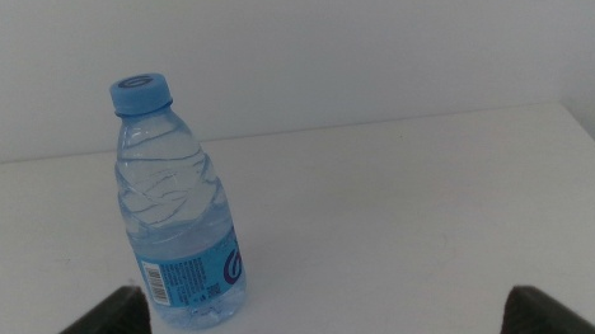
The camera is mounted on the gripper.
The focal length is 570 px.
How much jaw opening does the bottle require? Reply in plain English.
The bottle has a width of 2.4 in.
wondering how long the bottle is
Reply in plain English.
At its longest, the bottle measures roughly 6.6 in.
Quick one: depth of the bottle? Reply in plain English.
From the viewpoint of this photo, the bottle is 13.4 in away.
